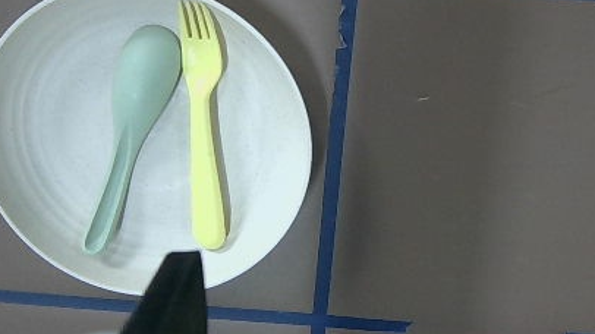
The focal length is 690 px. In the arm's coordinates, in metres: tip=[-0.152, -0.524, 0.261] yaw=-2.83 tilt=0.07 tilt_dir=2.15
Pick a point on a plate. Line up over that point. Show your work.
Plate: pixel (40, 132)
Where the gripper would land: (379, 46)
Offset right in the picture ≈ -0.208 m
Offset up in the picture ≈ -0.048 m
Picture right, in the arm's axes = (cos(yaw), sin(yaw)) = (cos(-2.83), sin(-2.83)) = (-0.952, -0.307)
Picture up, in the arm's axes = (-sin(yaw), cos(yaw)) = (0.307, -0.952)
Move = offset right × picture right + offset up × picture up = -0.208 × (-0.952, -0.307) + (-0.048) × (0.307, -0.952) = (0.183, 0.110) m
Target = tip + move = (-0.152, -0.524) + (0.183, 0.110) = (0.031, -0.414) m
Length of the move = √(0.183² + 0.110²) = 0.214 m
Lined up before the move (within 0.02 m)? 0.214 ≥ 0.02, so no
